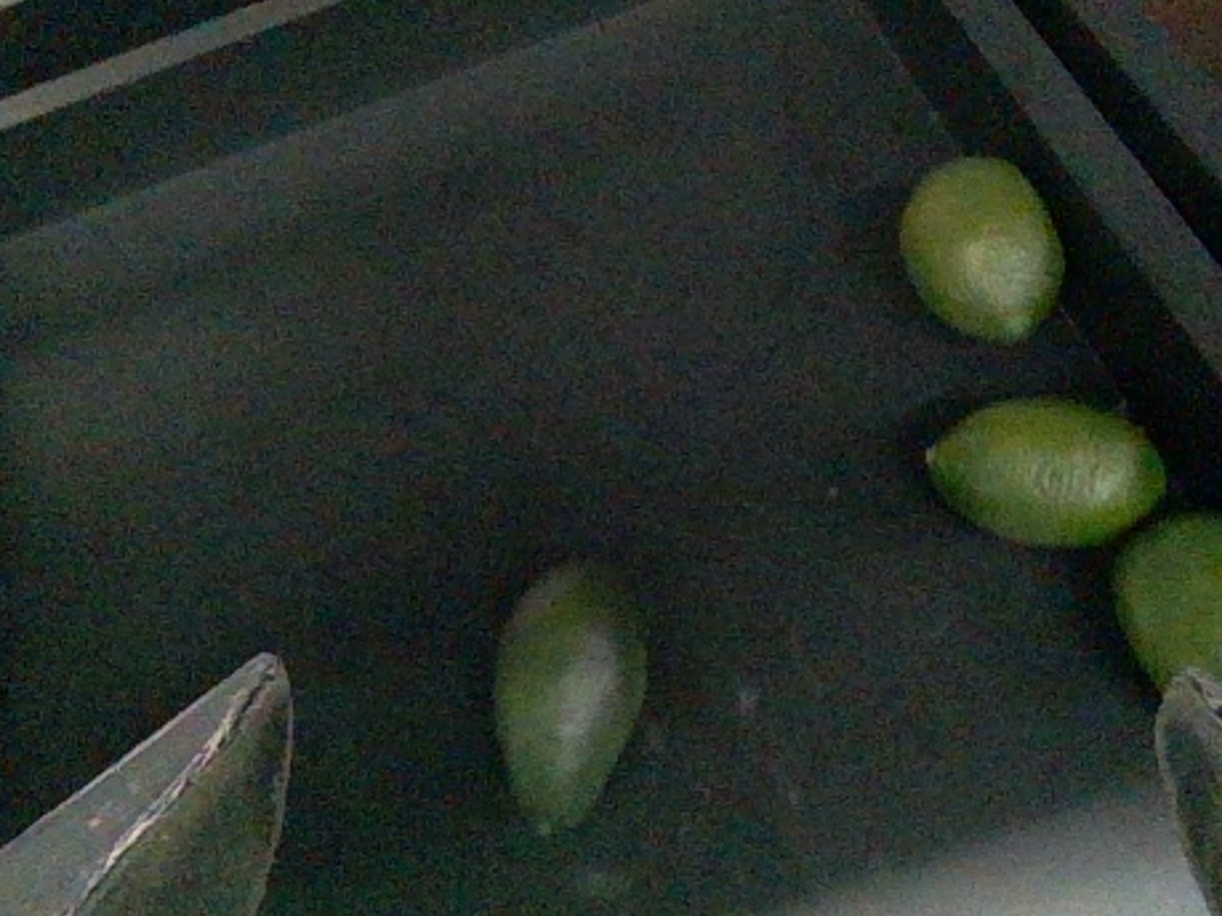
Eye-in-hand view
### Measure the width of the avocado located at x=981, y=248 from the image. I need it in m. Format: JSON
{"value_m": 0.062}

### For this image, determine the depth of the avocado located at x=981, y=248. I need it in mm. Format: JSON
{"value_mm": 432}

